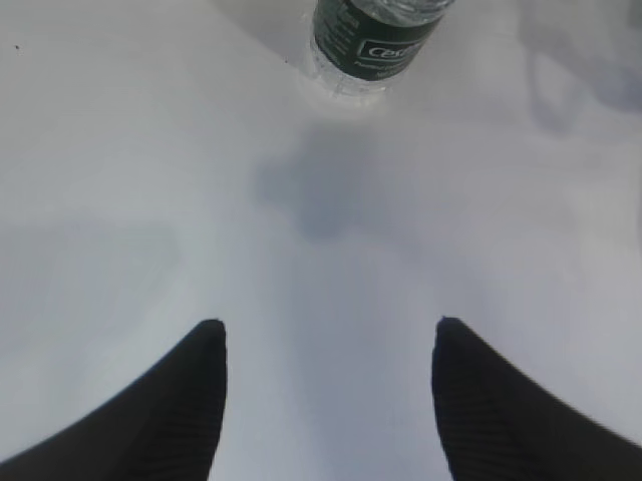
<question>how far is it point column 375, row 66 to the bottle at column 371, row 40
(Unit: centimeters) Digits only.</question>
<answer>2.1</answer>
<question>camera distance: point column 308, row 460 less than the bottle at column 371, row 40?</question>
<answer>no</answer>
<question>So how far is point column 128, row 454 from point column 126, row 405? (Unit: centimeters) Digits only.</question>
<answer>1.5</answer>
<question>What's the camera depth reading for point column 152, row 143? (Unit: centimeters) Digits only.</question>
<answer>23.7</answer>
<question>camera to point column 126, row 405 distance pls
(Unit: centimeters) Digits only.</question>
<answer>8.1</answer>
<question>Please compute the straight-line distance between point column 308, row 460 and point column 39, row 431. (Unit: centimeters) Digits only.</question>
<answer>12.0</answer>
